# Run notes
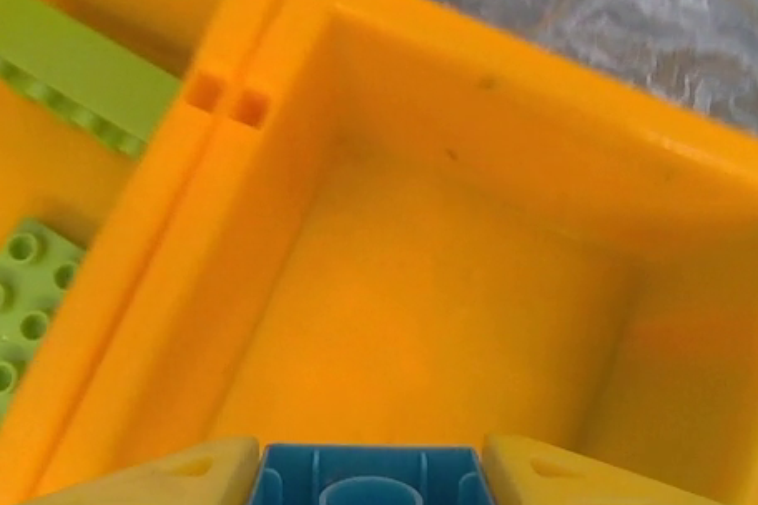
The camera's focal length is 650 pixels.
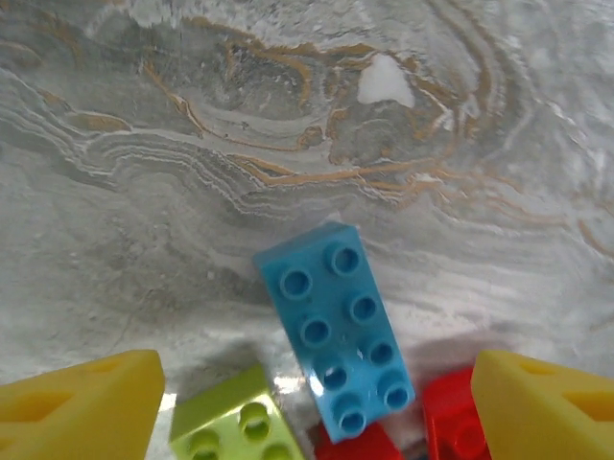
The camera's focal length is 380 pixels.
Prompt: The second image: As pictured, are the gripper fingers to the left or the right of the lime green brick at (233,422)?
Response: right

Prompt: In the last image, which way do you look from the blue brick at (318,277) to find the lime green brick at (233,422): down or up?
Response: down

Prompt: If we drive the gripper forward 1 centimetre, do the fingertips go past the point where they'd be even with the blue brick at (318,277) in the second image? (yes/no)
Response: no

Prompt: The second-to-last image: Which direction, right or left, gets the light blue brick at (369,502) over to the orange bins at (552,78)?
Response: right

